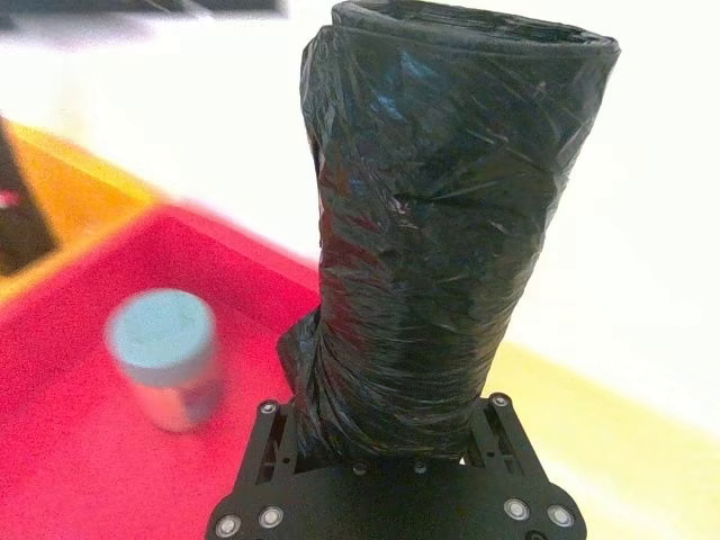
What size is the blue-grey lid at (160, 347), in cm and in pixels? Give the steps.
True span ≈ 5.1 cm
Edges: (160, 289), (160, 386)
Span in the image = 386 - 289 = 97 px
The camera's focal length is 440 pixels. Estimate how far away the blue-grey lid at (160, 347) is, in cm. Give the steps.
Depth = focal length · true span / span in the image = 440 · 5.1 / 97 = 23.1 cm
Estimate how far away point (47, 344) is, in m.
0.26
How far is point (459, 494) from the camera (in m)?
0.10
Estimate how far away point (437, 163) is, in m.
0.07
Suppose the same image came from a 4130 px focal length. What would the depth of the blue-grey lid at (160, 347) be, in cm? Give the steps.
Depth = focal length · true span / span in the image = 4130 · 5.1 / 97 = 217.1 cm
